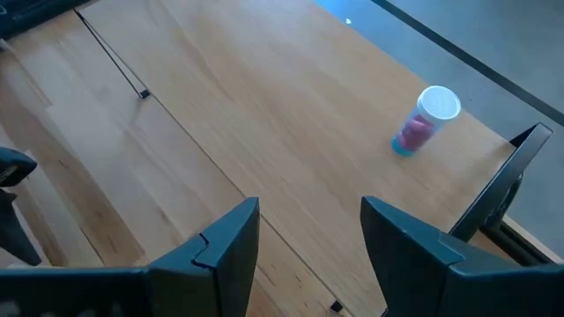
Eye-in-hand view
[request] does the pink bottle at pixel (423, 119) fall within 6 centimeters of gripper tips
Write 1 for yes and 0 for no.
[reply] 0
